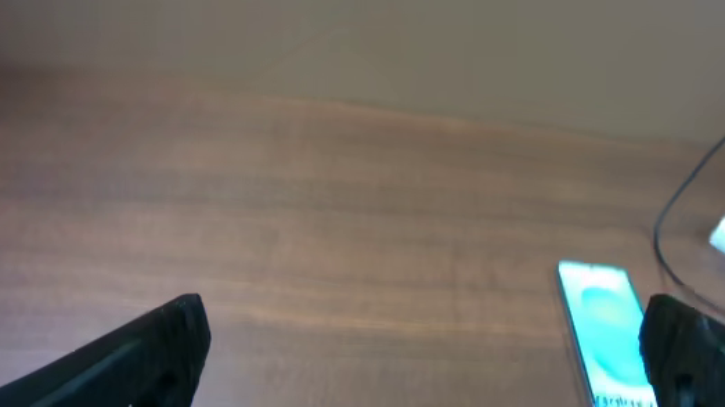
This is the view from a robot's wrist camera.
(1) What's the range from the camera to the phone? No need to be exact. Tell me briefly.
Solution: Maybe 39 cm.
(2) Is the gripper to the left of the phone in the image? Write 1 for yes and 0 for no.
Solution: 1
